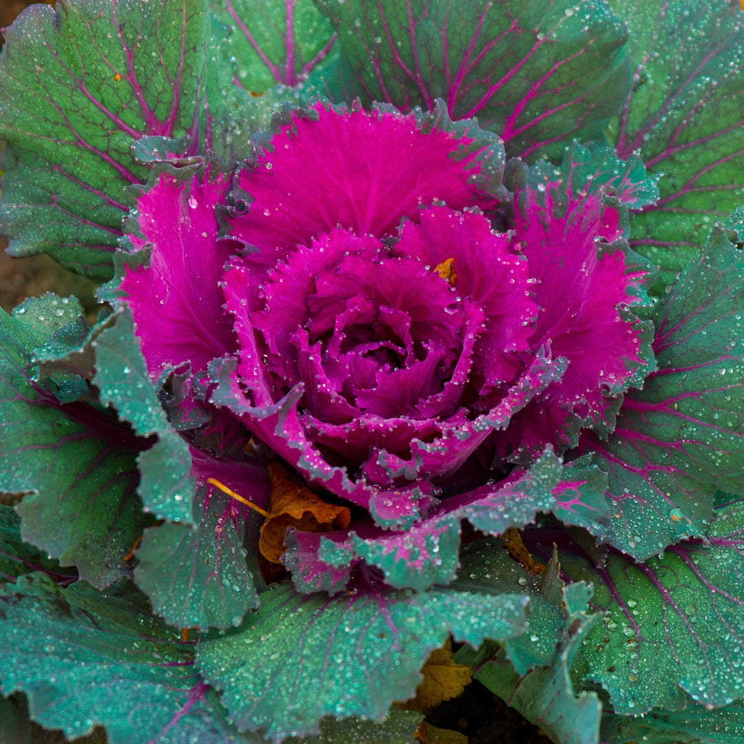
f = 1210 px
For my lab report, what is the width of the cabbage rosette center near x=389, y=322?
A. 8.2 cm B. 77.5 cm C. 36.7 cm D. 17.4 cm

D.

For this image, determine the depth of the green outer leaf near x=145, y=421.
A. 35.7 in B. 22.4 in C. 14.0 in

C.

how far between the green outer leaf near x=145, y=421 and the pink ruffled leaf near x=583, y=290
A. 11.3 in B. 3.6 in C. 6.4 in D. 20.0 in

C.

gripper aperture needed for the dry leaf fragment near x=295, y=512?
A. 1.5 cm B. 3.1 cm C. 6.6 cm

B.

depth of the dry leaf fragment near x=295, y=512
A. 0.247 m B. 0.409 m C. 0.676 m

B.

